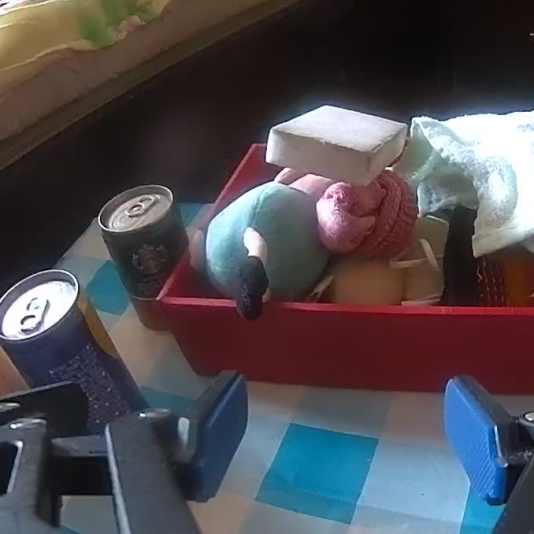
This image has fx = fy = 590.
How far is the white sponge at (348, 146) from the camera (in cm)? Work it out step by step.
Physical span ≈ 7.5 cm
Opposite edges: (270, 130), (398, 157)
Span in pixels = sqrt((398 - 270)^2 + (157 - 130)^2) = 131 px
Depth = focal length * physical span / span in pixels = 590 * 7.5 / 131 = 33.8 cm
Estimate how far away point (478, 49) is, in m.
1.122
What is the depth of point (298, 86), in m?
0.909
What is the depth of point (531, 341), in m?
0.291
